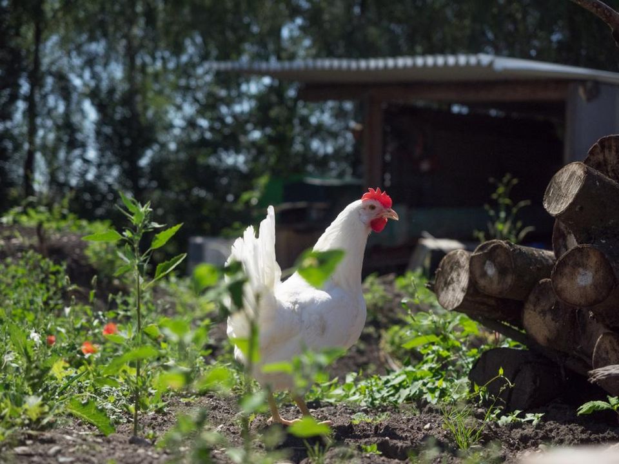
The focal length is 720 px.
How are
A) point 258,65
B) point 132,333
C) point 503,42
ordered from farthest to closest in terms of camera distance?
point 503,42 > point 258,65 > point 132,333

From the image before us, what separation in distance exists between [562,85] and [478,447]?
597 cm

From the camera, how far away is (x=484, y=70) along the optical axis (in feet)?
26.1

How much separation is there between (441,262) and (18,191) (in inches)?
457

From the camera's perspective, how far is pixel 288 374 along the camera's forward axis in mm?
3393

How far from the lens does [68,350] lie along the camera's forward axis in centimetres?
396

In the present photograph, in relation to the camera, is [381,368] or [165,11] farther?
[165,11]

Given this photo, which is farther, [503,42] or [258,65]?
[503,42]

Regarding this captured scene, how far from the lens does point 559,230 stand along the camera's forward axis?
383cm

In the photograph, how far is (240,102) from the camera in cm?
1750

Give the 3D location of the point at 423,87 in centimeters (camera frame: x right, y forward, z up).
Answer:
(155, 980, 196)

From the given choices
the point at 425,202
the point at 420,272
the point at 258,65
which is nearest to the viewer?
the point at 420,272

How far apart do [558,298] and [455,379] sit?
1006 millimetres

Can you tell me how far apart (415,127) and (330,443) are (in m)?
9.50

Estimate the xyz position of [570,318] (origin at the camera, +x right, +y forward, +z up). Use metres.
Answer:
(1.37, 3.79, -0.45)

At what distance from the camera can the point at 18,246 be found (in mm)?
7270

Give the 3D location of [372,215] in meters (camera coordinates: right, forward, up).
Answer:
(0.37, 4.21, 0.10)

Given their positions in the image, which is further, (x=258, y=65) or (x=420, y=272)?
(x=258, y=65)

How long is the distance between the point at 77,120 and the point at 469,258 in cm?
1331

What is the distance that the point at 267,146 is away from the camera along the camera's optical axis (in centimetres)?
1745

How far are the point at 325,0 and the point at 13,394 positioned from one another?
16.3 metres

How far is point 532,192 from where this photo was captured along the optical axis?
12266 millimetres

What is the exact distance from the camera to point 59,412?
9.72ft
